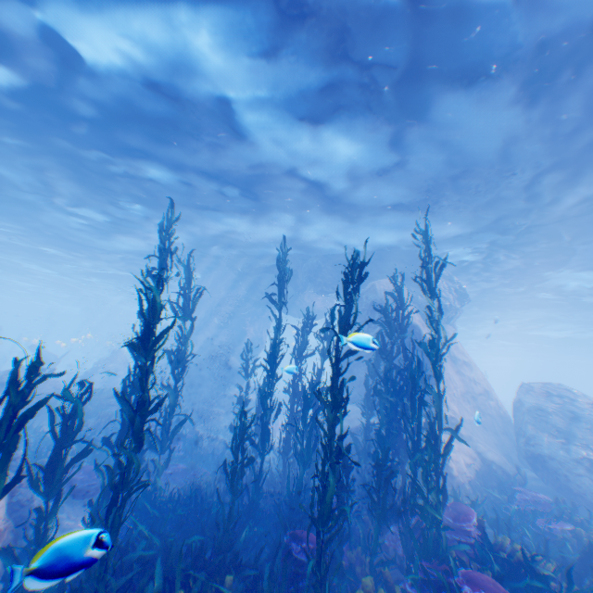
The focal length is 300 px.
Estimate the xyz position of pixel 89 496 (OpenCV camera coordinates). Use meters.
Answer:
(-6.85, 6.60, 9.80)

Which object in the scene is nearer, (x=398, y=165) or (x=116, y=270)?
(x=398, y=165)

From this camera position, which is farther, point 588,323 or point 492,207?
point 588,323

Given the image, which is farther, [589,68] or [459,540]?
[589,68]

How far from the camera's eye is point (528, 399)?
46.2 feet

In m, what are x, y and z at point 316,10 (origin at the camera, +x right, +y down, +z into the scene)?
(0.47, -6.75, 7.00)

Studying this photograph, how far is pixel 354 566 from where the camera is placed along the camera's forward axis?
258 inches

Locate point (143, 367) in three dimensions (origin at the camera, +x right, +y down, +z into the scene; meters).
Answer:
(-2.52, 1.17, 4.88)

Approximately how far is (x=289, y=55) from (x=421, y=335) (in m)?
11.5

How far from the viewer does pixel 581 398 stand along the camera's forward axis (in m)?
14.2

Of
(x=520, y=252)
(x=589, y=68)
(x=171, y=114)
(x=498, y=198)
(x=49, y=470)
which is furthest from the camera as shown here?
(x=520, y=252)

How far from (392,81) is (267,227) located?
10.5m

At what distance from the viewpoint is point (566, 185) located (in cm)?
1159

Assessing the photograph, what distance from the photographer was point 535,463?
39.8 ft

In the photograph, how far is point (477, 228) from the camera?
1524 centimetres

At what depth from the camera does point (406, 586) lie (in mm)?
5660

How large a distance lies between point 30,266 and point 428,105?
41209 mm

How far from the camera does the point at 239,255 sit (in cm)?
2256

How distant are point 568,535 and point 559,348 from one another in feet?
158

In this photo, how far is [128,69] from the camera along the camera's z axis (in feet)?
29.5

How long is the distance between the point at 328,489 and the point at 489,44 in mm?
10476

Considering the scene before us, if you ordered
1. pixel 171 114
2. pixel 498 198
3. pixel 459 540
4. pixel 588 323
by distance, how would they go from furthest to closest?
pixel 588 323 → pixel 498 198 → pixel 171 114 → pixel 459 540

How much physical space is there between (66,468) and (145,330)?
3.04 m
